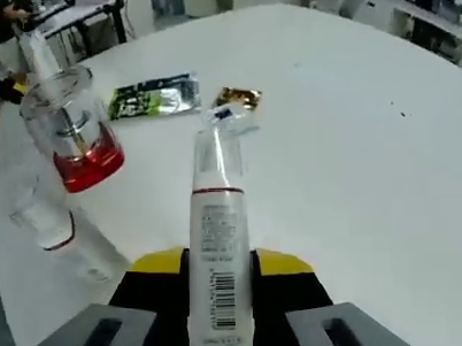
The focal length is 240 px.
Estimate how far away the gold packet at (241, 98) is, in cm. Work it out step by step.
Real size ≈ 6.4 cm
Opposite edges: (217, 96), (258, 100)
Size in pixels = √((258 − 217)² + (100 − 96)²) = 41 px
Distance from the camera = focal length × real size / size in pixels = 240 × 6.4 / 41 = 37.5 cm
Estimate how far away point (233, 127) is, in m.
0.322
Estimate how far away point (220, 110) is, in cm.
34.7
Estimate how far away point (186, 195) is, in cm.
24.6
